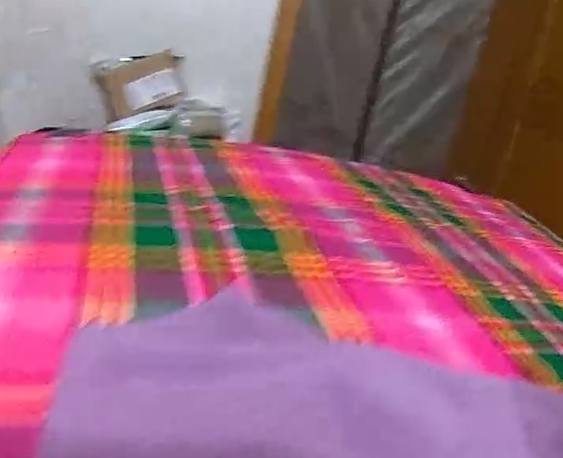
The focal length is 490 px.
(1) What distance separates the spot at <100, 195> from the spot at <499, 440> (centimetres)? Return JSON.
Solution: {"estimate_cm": 35.9}
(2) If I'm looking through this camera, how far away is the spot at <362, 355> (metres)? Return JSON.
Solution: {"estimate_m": 0.218}
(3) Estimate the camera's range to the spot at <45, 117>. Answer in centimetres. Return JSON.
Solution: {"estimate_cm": 132.1}
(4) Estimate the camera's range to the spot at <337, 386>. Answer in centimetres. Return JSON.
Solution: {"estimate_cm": 19.4}
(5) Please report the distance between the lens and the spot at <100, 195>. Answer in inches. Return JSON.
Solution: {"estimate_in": 16.1}
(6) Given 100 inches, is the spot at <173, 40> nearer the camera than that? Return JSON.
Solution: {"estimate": true}
